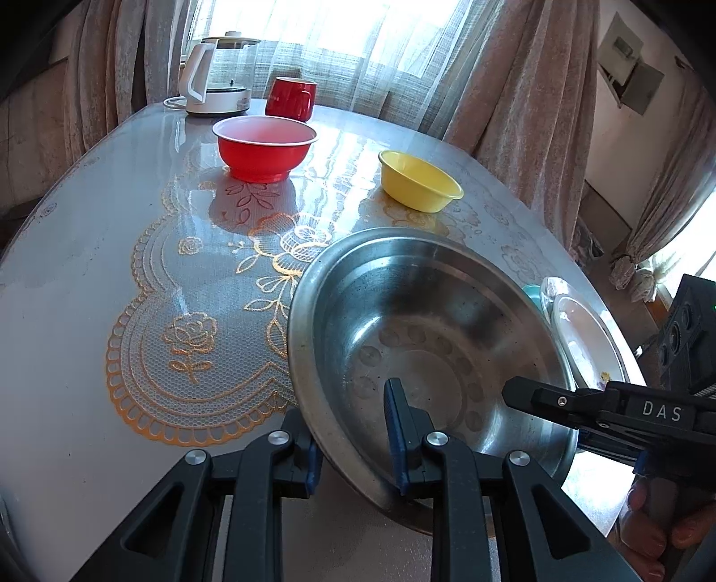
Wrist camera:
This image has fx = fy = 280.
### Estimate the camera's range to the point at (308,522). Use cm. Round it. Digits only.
10

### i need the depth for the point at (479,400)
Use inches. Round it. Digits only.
7

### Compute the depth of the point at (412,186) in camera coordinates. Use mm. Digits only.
282

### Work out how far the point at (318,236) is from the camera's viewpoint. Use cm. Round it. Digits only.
23

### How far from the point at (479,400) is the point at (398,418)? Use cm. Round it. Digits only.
11

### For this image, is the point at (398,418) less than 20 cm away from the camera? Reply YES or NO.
YES.

